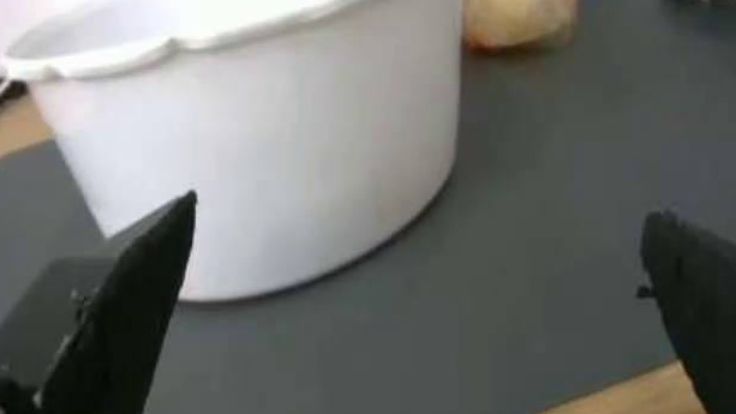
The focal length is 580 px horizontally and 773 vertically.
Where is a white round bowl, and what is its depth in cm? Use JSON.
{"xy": [277, 109], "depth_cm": 20.5}
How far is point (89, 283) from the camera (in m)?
0.094
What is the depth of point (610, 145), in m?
0.280
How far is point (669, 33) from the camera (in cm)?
36.7
